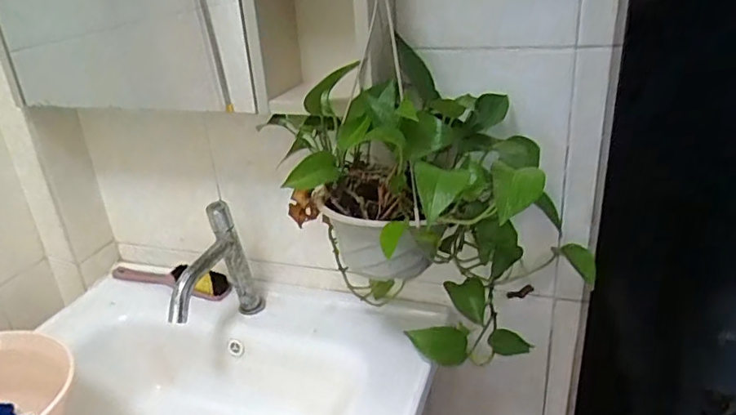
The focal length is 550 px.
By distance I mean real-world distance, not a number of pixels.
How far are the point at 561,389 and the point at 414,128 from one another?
1.654 feet

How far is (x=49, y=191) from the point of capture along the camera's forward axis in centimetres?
85.3

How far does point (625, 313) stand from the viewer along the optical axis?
1.120m

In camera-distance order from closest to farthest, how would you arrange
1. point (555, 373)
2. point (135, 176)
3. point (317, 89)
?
point (317, 89)
point (555, 373)
point (135, 176)

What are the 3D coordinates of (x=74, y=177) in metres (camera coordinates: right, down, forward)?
(-0.461, -0.047, 0.870)

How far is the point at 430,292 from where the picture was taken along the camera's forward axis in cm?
83.7

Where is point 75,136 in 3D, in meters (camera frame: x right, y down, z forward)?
(-0.456, -0.110, 0.863)

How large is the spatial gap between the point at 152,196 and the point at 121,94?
1.123 ft

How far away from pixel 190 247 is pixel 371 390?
422mm

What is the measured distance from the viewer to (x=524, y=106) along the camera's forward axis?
698 mm

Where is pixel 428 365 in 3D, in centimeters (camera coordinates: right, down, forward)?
(7.7, 20.1, 70.6)

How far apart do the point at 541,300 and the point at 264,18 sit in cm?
54.3

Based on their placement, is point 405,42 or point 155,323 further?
point 155,323

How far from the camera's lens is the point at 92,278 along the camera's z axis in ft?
3.082

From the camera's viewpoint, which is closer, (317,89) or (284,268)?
(317,89)

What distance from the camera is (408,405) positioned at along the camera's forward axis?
2.219ft

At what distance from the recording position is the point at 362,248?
61.9 centimetres

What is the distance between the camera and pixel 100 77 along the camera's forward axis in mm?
1095

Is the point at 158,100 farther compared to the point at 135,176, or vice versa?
the point at 158,100

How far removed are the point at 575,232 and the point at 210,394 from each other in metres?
0.582

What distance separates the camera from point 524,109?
2.296 feet

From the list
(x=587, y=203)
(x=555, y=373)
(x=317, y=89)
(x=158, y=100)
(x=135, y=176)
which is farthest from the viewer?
(x=158, y=100)

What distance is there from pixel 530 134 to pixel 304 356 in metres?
0.443
